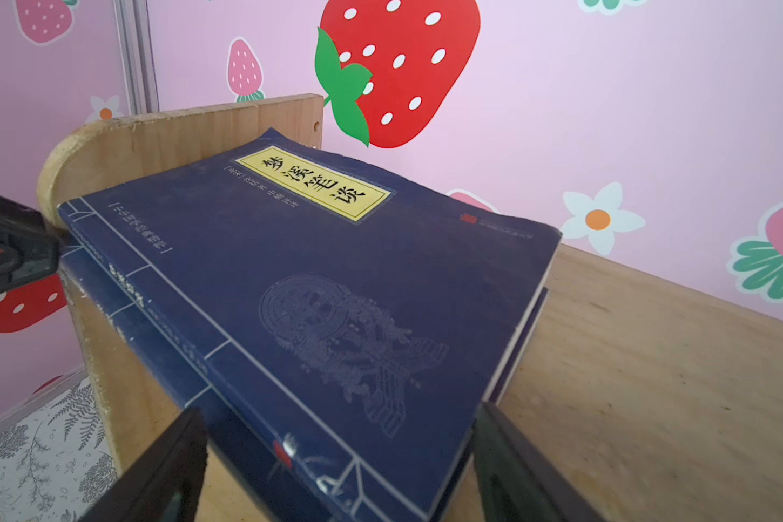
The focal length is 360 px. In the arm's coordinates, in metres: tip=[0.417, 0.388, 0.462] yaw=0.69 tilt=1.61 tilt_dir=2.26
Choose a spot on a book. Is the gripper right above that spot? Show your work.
Book: pixel (342, 295)
Going straight down, the gripper lands at: (335, 429)
Error right in the image ≈ 0.001 m
Error up in the image ≈ 0.039 m
Image right, in the arm's axes = (cos(yaw), sin(yaw)) = (cos(0.69), sin(0.69)) = (0.771, 0.637)
Image up, in the arm's axes = (-sin(yaw), cos(yaw)) = (-0.637, 0.771)
Move = error right · image right + error up · image up = 0.001 · (0.771, 0.637) + 0.039 · (-0.637, 0.771) = (-0.024, 0.031) m
New position = tip + move = (0.417, 0.388) + (-0.024, 0.031) = (0.393, 0.419) m
Length of the move = √((-0.024)² + 0.031²) = 0.039 m
Lined up (within 0.02 m)? 0.039 ≥ 0.02, so no
